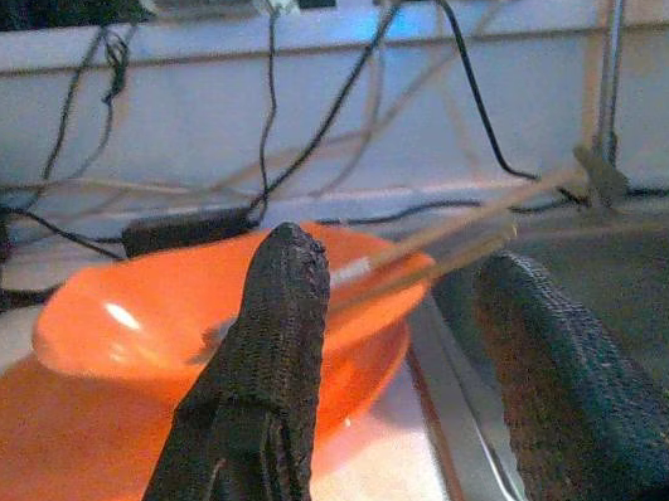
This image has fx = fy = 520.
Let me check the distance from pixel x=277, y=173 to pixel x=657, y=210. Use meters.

0.428

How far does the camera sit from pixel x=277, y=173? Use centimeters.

57.1

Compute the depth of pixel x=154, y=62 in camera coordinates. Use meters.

0.550

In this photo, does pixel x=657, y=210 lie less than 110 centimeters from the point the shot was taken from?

yes

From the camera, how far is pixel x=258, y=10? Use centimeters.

51.4

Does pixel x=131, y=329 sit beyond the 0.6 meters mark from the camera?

no

